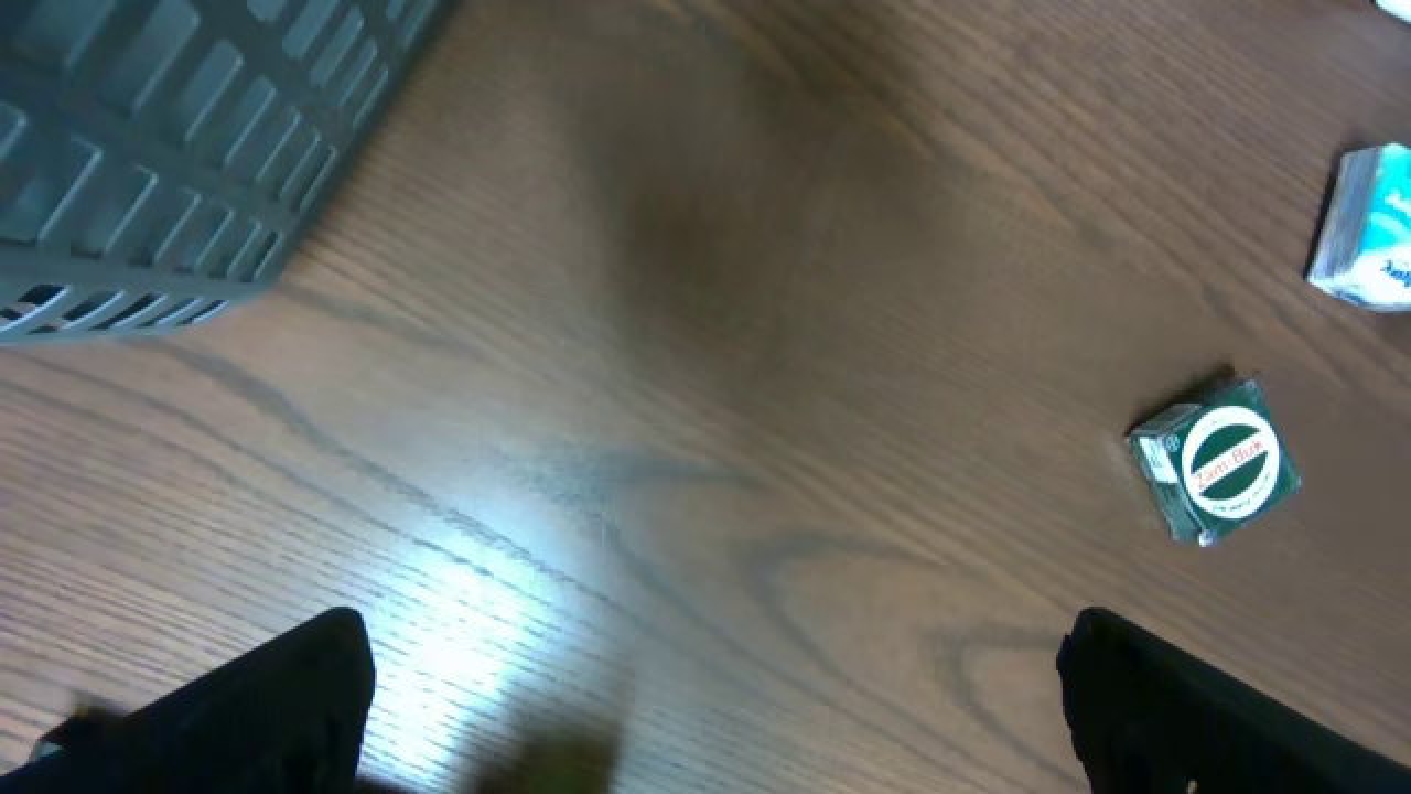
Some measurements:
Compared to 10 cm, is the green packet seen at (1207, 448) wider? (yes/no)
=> no
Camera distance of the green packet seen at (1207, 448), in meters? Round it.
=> 0.35 m
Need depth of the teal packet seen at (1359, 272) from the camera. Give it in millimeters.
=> 357 mm
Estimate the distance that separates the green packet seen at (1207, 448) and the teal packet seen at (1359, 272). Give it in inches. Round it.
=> 5 in
